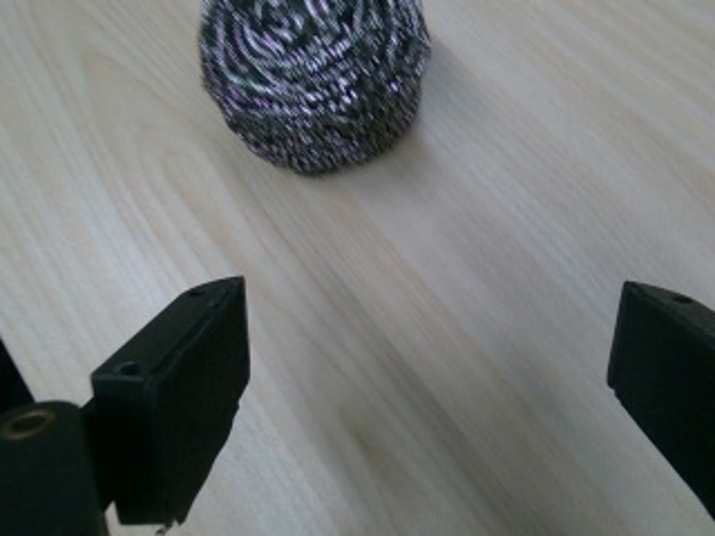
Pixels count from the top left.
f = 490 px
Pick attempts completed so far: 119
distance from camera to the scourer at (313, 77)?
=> I'd say 11.3 cm.
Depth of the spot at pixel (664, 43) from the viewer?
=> About 14.2 cm.
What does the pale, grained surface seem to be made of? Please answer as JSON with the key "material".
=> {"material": "wood or wood-effect laminate"}
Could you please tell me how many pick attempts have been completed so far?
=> So far, 119 pick attempts have been completed.
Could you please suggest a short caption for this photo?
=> Gripper approaching an object on a tabletop
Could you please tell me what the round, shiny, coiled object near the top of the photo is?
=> It looks like a scourer, the kind used for scrubbing dishes.
